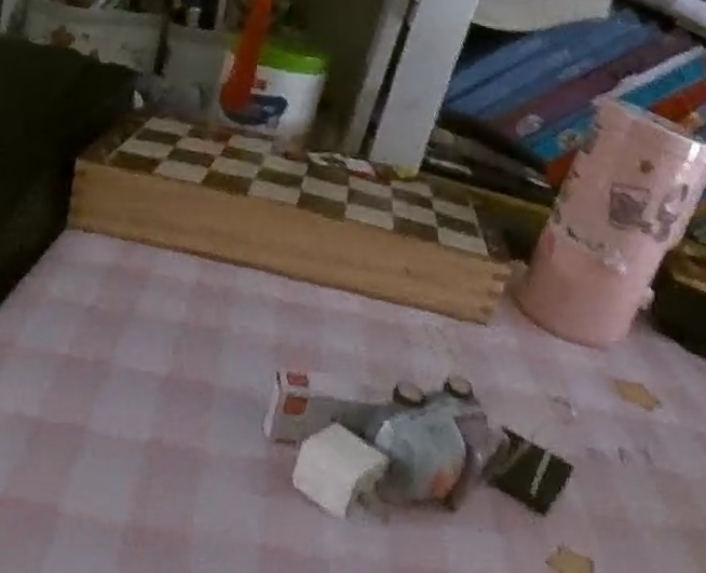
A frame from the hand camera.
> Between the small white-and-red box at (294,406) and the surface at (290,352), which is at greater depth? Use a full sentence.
Of the small white-and-red box at (294,406) and the surface at (290,352), the more distant from the viewpoint is the surface at (290,352).
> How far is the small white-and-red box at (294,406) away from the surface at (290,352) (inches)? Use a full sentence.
Taking depth into account, the small white-and-red box at (294,406) and the surface at (290,352) are 3.5 inches apart.
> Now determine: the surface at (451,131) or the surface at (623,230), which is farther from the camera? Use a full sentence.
Looking at the surface at (451,131) and the surface at (623,230), the one further back is the surface at (451,131).
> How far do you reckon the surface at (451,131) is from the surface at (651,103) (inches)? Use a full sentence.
Taking depth into account, the surface at (451,131) and the surface at (651,103) are 7.6 inches apart.
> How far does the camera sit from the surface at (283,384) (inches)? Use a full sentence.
Measured from the camera, the surface at (283,384) is 14.0 inches away.
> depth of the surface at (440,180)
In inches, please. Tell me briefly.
The surface at (440,180) sits 25.9 inches from the camera.
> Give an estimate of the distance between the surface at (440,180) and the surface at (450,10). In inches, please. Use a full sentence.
Taking depth into account, the surface at (440,180) and the surface at (450,10) are 5.6 inches apart.
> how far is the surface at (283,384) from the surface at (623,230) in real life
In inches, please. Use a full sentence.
Taking depth into account, the surface at (623,230) and the surface at (283,384) are 11.1 inches apart.
